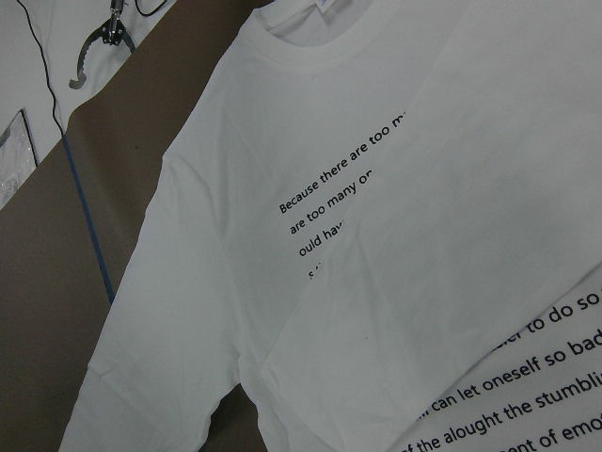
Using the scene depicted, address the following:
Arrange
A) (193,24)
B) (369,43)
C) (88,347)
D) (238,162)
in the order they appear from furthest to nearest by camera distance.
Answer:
(88,347), (193,24), (238,162), (369,43)

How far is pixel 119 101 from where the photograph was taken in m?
0.559

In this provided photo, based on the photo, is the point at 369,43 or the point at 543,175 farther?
the point at 369,43

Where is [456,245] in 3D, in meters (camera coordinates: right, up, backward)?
(0.115, -0.015, -0.324)

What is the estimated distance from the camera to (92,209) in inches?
22.40

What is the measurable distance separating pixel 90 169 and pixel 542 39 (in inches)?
20.89

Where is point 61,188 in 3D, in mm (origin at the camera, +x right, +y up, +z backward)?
(-339, 50, -612)

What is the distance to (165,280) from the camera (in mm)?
485

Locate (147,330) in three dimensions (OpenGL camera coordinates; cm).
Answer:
(-17.6, -12.1, -49.3)

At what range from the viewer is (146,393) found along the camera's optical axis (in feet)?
1.591

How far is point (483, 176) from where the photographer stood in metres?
0.319

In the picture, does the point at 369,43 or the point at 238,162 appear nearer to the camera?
the point at 369,43

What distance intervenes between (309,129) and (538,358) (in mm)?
258

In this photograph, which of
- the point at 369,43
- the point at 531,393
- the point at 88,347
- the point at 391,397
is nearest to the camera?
the point at 531,393

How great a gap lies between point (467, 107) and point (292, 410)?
0.956ft

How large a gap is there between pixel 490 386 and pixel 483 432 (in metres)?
0.033

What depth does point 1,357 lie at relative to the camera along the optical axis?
0.658 metres

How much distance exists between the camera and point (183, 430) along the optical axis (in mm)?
450

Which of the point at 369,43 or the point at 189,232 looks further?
the point at 189,232

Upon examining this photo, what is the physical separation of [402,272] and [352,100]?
0.156m

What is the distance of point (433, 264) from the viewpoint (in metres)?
0.332

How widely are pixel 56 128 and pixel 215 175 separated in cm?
53.4

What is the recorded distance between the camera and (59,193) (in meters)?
0.613
